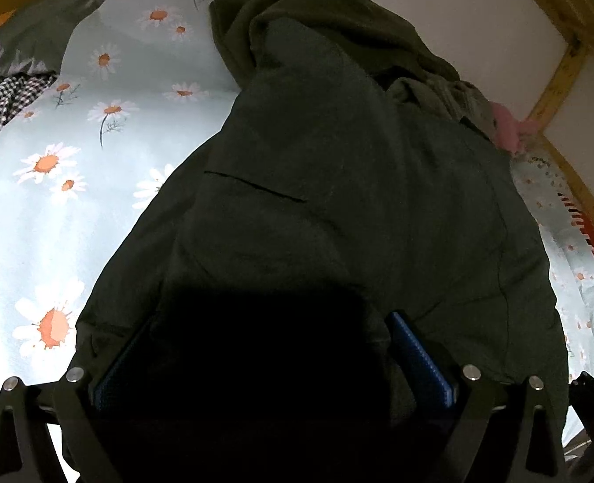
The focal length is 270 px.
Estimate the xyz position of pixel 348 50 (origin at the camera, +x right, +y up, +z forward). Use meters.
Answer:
(0.065, 0.221, 0.251)

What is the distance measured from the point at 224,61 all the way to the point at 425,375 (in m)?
0.345

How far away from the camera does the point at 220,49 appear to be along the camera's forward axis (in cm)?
25.3

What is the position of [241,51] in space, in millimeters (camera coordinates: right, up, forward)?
(-60, 223, 252)

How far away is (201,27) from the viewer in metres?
0.242

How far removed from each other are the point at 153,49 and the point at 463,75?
1175mm

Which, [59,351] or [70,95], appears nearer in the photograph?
[59,351]

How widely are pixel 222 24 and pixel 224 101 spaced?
113 millimetres

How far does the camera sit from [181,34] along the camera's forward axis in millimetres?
235

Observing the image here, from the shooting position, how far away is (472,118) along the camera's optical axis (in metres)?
0.268

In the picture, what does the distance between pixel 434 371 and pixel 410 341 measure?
0.84 inches

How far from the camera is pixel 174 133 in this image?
214mm

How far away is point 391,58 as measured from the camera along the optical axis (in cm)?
26.3

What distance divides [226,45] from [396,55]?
0.686ft

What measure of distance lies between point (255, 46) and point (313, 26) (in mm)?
70

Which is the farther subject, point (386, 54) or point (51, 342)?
point (386, 54)

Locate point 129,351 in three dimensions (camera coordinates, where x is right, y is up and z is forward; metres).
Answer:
(-0.058, -0.039, 0.076)

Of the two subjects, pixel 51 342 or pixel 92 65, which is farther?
pixel 92 65

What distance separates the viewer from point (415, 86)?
253mm

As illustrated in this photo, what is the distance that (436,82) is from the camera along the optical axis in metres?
0.274

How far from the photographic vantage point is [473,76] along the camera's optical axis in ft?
2.667
